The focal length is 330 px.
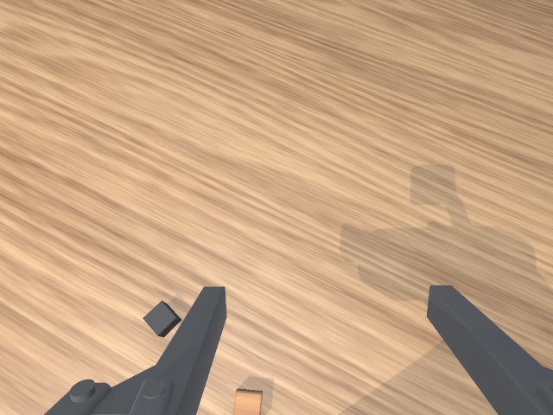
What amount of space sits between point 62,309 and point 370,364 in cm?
28.4

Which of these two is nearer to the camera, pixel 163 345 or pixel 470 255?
pixel 163 345

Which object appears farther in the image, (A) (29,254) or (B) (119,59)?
(B) (119,59)

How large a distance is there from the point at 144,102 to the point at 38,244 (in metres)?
0.20

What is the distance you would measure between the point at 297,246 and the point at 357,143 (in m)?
0.15

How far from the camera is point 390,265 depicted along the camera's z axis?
331 mm

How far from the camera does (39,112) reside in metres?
0.39

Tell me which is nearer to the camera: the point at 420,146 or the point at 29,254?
the point at 29,254

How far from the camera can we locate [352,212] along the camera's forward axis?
0.35 m

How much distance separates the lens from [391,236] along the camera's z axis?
34.5 cm

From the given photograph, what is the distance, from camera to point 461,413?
0.28m

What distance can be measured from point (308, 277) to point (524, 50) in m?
0.48

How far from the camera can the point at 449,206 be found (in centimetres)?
36.4

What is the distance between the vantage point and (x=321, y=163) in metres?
0.38

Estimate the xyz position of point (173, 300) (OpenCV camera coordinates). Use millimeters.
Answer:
(-97, 87, 307)

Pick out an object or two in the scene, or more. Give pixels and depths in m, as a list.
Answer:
- cube [162, 319]: 0.280 m
- block [247, 402]: 0.256 m

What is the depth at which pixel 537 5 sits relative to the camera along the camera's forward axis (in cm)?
52.9

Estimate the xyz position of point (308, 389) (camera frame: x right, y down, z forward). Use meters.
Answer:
(0.027, 0.157, 0.280)
